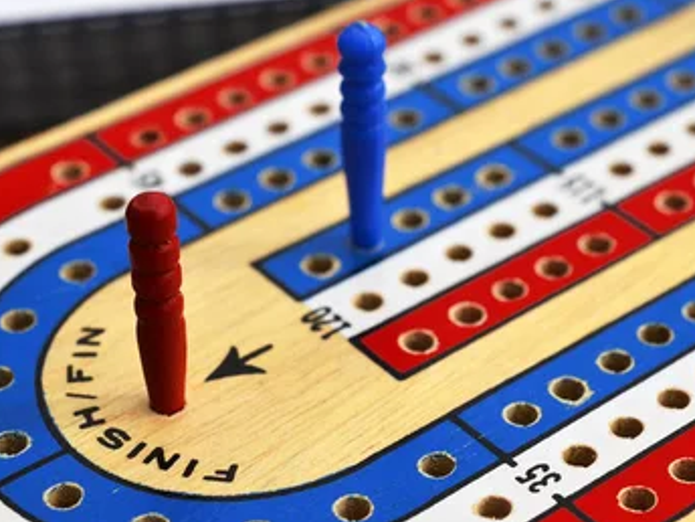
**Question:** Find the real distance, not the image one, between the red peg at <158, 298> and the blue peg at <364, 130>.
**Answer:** 4.3 cm

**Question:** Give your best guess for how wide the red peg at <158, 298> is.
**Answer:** 0.6 cm

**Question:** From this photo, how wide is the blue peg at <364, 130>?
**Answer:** 0.6 cm

